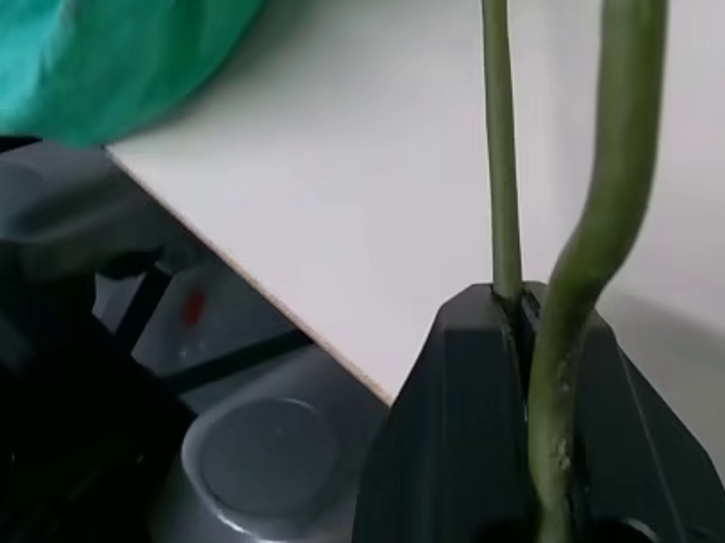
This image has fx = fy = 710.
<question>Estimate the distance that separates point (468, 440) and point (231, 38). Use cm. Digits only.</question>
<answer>13.2</answer>
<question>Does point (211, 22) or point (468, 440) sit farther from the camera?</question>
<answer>point (211, 22)</answer>
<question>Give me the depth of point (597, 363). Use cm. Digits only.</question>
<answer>7.0</answer>
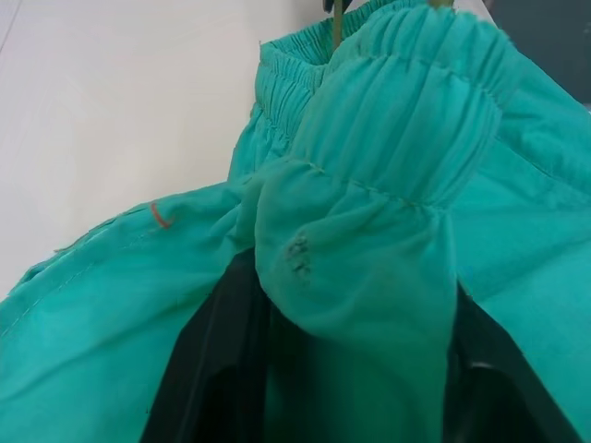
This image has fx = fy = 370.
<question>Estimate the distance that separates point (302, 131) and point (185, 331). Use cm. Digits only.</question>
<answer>4.6</answer>
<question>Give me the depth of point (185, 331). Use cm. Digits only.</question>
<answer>6.4</answer>
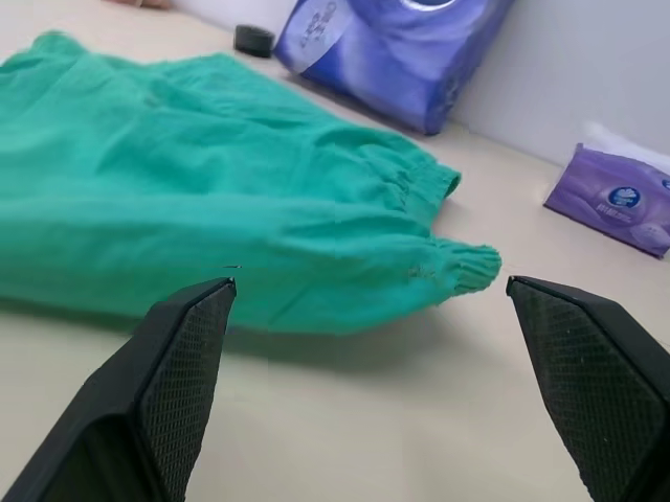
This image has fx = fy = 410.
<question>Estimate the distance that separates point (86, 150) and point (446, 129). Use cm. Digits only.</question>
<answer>46.5</answer>
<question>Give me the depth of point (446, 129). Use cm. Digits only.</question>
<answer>56.5</answer>
